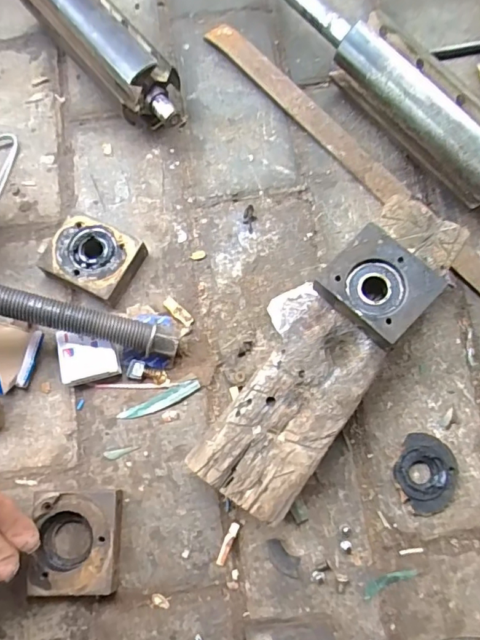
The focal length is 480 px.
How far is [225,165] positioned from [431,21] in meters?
0.311

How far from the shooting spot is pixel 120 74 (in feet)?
1.614

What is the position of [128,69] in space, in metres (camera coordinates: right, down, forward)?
(-0.108, -0.241, 0.481)

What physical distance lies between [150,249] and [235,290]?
9.6 centimetres

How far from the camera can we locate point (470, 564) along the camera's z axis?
0.396 m

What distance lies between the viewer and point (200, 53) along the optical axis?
57.3 centimetres

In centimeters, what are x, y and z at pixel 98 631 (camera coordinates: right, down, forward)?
(-11.7, 25.7, 37.7)

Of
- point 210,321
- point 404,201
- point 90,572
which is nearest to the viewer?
point 90,572

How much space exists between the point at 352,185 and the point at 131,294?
25.7cm

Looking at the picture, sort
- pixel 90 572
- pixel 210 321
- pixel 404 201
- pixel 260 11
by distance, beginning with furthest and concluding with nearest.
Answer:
pixel 260 11 → pixel 210 321 → pixel 404 201 → pixel 90 572

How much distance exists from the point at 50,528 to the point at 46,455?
0.208ft

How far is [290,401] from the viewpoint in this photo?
372mm

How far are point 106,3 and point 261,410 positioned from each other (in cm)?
45.4

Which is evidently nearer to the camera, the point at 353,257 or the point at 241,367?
the point at 353,257

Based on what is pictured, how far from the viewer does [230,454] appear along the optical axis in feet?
1.168

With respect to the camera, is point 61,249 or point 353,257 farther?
point 61,249

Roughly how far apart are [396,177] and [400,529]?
13.82 inches

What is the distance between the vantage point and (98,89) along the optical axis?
0.552m

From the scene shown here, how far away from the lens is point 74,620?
14.96 inches

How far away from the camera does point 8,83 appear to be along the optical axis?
56.6cm

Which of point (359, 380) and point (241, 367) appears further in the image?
point (241, 367)

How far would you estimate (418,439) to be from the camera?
419mm

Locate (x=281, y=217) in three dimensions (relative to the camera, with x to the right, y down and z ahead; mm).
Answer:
(44, -106, 503)
